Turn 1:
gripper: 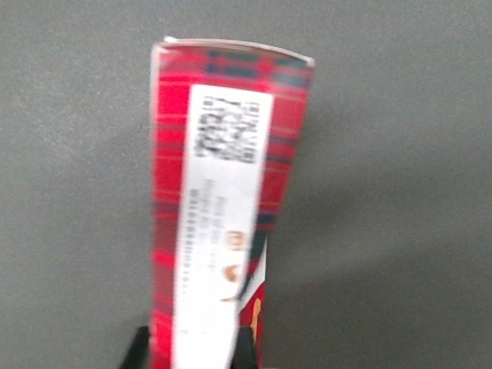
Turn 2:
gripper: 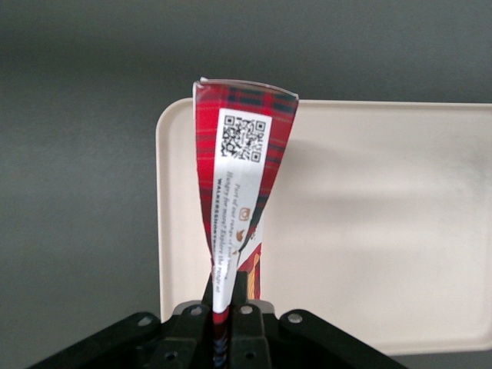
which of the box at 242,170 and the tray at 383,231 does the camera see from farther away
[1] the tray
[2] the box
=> [1] the tray
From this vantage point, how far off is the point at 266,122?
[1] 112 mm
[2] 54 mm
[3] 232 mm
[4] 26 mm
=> [1] 112 mm
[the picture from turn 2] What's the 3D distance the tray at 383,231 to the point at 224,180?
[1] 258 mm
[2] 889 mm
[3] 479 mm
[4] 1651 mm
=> [1] 258 mm
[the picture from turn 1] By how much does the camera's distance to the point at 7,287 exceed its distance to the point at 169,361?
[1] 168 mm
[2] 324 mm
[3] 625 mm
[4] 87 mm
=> [4] 87 mm
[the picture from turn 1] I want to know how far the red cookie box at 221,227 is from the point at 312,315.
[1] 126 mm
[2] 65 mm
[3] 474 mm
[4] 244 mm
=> [1] 126 mm
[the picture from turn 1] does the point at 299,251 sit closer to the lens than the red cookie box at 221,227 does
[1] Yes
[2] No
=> [2] No
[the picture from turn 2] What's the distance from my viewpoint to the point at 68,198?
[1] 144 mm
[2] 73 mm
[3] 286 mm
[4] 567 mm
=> [3] 286 mm
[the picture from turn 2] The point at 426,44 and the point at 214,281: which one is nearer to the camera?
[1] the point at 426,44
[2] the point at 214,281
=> [2] the point at 214,281
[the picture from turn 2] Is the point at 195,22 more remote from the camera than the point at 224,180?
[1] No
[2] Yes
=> [2] Yes
